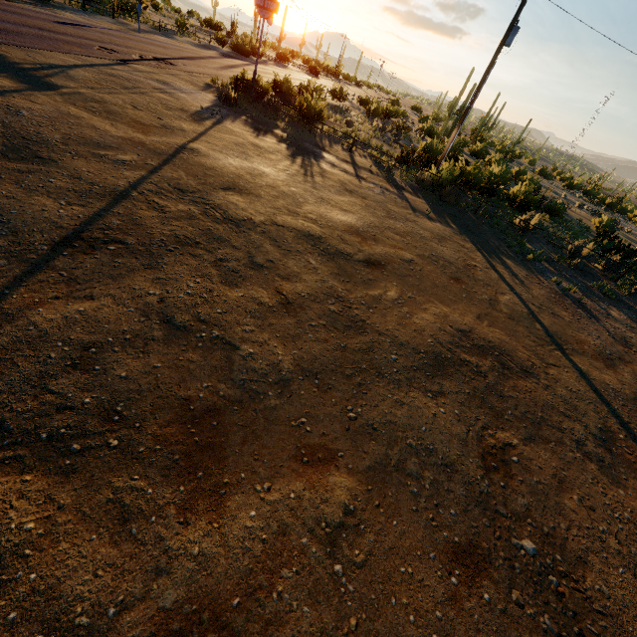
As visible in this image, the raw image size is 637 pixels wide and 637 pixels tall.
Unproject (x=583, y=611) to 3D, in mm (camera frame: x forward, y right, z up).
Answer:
(3477, 2895, -3200)

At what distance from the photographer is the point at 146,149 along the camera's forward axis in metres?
8.39

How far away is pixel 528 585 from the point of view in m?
3.47

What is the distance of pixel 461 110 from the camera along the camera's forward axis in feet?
133

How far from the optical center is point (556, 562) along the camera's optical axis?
3787 millimetres

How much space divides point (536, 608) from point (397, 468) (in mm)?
1853

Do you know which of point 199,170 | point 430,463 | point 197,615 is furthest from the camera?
point 199,170

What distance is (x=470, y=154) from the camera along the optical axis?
41.2m

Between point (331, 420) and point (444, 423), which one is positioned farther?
point (444, 423)

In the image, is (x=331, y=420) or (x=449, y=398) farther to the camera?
(x=449, y=398)

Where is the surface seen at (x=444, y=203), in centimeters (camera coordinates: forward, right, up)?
(1591, 629, 574)

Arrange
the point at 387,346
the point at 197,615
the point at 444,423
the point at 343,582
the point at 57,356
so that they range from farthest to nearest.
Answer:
the point at 387,346, the point at 444,423, the point at 57,356, the point at 343,582, the point at 197,615

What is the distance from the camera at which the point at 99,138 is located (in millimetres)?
7875

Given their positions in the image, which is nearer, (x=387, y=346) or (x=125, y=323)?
(x=125, y=323)

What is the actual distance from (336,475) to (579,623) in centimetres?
294

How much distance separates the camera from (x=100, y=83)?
445 inches

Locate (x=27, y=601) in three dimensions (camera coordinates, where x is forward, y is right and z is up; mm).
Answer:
(2256, -2062, -2006)

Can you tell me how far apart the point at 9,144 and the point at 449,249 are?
1162 centimetres

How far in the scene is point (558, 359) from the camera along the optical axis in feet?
24.8

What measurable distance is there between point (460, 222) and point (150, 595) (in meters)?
15.5

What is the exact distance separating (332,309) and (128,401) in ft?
11.8

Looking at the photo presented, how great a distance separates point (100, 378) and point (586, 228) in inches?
1320

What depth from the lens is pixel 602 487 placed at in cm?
491
